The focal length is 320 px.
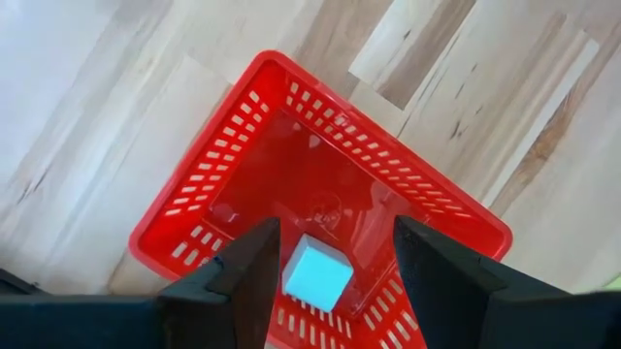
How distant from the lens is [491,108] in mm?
208

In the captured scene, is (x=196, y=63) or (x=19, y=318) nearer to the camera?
(x=19, y=318)

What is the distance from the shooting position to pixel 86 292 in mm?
202

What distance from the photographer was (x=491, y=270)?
67 millimetres

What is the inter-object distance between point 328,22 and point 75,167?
18.1cm

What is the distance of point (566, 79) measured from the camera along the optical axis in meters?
0.21

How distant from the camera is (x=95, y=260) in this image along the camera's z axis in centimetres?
20.1

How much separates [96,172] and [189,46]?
98mm

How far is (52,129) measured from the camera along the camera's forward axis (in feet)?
0.62

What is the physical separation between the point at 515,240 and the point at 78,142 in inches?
11.71

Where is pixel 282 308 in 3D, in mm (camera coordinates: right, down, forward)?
(-17, 75, 178)

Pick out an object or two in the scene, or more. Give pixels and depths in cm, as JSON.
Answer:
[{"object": "teal cube", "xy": [317, 273], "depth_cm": 17.8}, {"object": "red basket", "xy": [194, 198], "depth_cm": 16.9}]

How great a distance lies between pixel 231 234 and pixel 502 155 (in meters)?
0.19

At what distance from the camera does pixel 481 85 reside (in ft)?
0.68

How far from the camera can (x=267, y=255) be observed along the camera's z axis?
0.268ft

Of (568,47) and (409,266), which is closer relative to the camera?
(409,266)

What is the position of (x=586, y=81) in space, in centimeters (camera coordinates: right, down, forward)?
(18.6, -6.5, 21.1)

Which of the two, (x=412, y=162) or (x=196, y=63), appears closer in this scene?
(x=412, y=162)
